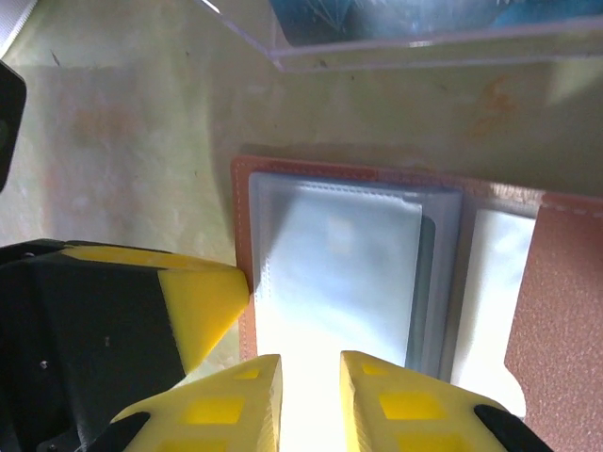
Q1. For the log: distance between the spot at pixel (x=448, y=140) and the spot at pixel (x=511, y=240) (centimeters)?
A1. about 3.0cm

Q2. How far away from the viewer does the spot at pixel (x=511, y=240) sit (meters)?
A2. about 0.081m

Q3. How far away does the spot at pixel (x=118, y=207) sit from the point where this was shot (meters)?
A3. about 0.212m

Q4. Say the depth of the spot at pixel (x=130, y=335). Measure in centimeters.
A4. about 11.0cm

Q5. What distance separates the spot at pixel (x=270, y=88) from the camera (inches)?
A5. about 4.9in

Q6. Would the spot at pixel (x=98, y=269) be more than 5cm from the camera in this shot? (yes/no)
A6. yes

